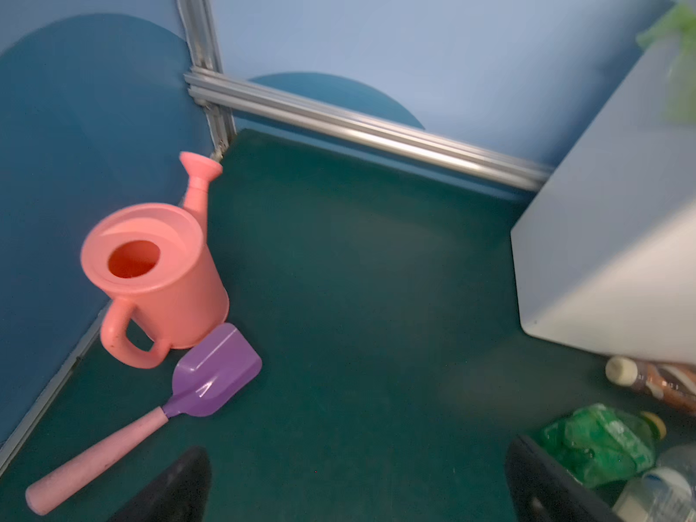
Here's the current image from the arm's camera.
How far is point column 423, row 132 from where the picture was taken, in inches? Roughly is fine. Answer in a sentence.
From where the picture was taken, point column 423, row 132 is about 18 inches away.
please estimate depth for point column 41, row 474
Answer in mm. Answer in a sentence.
The camera sees point column 41, row 474 at a depth of 250 millimeters.
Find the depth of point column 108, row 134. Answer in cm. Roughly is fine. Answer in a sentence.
Point column 108, row 134 appears at a camera distance of 36 centimeters.
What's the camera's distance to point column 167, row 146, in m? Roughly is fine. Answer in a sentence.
Point column 167, row 146 has a depth from the camera of 0.45 meters.
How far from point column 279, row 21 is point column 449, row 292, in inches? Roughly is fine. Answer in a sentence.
As the crow flies, point column 449, row 292 to point column 279, row 21 is 17 inches.
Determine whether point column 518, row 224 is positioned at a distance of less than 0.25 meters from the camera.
No.
